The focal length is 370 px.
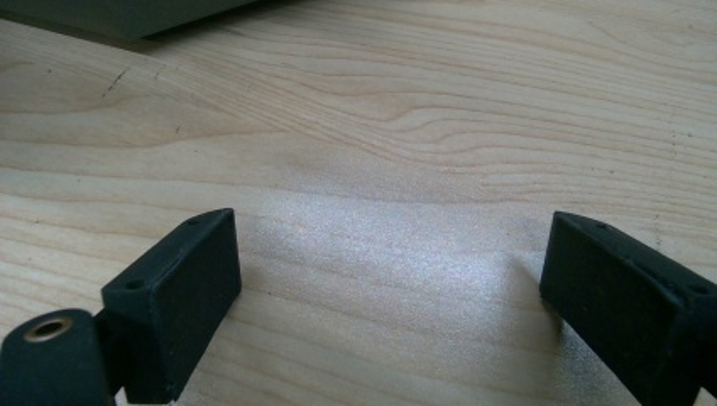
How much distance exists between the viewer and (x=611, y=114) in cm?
7.3

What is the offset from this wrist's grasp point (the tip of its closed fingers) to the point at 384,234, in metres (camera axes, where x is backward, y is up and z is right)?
(0.053, 0.001, -0.005)

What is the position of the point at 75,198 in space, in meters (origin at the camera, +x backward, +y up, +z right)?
(-0.062, 0.001, -0.048)

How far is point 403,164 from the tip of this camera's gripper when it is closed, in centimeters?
4.9

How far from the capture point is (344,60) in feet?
0.259

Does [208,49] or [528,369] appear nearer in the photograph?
[528,369]

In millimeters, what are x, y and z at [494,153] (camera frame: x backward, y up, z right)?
(-67, 9, 25)

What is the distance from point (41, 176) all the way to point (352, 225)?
55 mm

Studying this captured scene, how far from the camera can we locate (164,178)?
64mm

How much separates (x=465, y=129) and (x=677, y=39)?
0.196 ft

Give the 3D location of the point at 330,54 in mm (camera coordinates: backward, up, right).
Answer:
(-80, 32, -6)

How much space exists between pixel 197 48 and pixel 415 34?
0.049 metres

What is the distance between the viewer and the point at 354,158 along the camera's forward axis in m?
0.066

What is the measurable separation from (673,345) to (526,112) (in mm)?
50

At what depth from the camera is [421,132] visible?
0.069 metres

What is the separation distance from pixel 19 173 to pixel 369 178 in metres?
0.061

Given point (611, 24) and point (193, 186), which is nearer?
point (193, 186)

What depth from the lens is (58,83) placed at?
75 millimetres

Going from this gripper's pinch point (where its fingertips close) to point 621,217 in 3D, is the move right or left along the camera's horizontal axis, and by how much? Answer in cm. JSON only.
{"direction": "right", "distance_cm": 3.5}

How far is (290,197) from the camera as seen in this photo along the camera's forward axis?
62 millimetres

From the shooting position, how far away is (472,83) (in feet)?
0.250

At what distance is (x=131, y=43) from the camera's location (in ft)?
0.266

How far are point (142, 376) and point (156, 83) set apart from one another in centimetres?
6.1
